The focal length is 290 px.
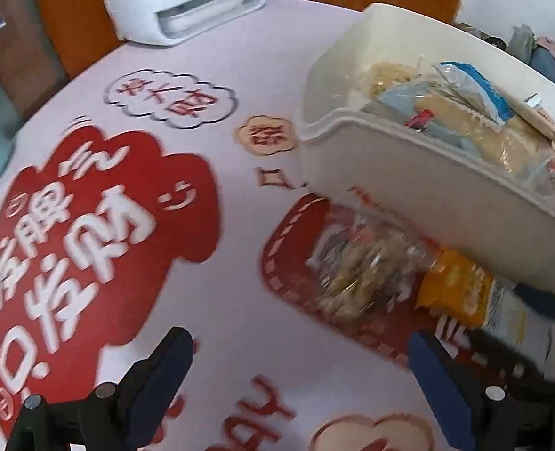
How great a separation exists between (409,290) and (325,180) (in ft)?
0.297

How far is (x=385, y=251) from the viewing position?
0.476 feet

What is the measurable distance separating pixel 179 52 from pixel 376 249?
386 mm

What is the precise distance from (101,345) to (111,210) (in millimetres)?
109

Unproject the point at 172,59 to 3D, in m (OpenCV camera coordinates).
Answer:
(-0.148, -0.235, 0.339)

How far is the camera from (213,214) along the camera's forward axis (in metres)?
0.204

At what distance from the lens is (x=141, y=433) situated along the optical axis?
61 mm

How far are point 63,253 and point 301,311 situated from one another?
19.8 cm

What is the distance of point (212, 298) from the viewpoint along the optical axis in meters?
0.173

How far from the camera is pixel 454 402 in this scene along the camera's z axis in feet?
0.200

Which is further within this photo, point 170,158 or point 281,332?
point 170,158

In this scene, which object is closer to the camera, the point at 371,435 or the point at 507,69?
the point at 371,435

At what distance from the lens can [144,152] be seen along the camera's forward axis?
0.242 meters

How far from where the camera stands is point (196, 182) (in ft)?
0.722

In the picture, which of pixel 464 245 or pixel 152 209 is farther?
pixel 152 209

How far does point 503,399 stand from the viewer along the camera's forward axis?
0.052 metres

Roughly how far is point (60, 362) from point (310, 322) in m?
0.186

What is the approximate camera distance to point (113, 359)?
153mm

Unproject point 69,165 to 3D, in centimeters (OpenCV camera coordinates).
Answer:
(-22.3, -6.9, 24.6)

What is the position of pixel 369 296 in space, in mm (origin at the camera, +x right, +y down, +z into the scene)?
(49, 37, 145)

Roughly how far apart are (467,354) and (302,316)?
0.114 m

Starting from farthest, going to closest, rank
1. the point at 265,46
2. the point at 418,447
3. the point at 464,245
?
1. the point at 265,46
2. the point at 464,245
3. the point at 418,447

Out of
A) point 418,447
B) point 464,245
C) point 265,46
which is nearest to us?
point 418,447
